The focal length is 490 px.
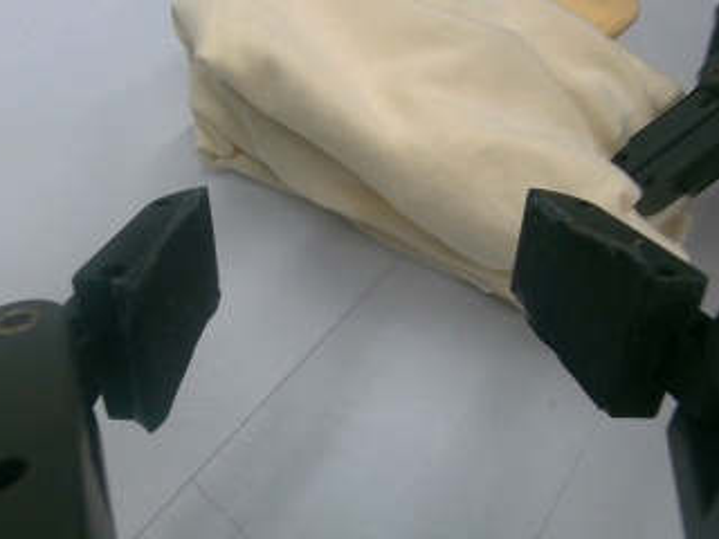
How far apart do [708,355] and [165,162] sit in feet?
0.640

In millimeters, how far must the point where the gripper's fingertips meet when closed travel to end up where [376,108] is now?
53

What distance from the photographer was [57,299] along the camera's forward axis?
16.7cm

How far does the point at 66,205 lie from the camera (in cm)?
18.6

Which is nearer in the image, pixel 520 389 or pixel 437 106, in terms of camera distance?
pixel 437 106

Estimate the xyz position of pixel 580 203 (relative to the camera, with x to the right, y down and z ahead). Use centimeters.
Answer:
(4.5, -1.3, 10.1)

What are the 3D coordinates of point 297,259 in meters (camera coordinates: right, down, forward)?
(-0.025, -0.004, 0.191)

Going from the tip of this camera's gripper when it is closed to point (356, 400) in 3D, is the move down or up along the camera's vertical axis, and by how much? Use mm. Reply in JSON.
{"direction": "down", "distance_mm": 50}

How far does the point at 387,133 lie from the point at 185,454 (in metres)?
0.116

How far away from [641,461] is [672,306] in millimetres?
123

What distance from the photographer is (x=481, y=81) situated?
0.152 meters

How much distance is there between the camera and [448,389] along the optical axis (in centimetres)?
17.5

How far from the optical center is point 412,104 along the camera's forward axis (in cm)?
14.3

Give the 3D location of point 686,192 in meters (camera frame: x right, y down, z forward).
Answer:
(0.108, -0.026, 0.166)

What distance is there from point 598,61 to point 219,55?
13.6 cm

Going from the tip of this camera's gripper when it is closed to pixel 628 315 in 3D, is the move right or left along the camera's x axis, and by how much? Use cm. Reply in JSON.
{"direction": "right", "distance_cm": 4.5}

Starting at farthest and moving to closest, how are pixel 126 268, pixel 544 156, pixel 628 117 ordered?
1. pixel 628 117
2. pixel 544 156
3. pixel 126 268

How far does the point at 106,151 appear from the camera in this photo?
0.661 ft

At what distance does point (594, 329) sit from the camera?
3.54 inches

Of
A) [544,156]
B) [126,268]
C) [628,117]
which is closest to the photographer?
[126,268]

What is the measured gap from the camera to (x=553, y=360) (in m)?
0.187

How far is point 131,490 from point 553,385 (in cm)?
14.8

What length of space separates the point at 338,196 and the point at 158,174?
0.081 meters

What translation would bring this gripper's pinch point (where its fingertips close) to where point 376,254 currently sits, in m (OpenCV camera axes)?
(0.008, -0.001, 0.090)

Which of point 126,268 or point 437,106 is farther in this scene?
point 437,106

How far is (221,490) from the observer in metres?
0.147

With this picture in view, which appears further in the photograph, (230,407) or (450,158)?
(230,407)
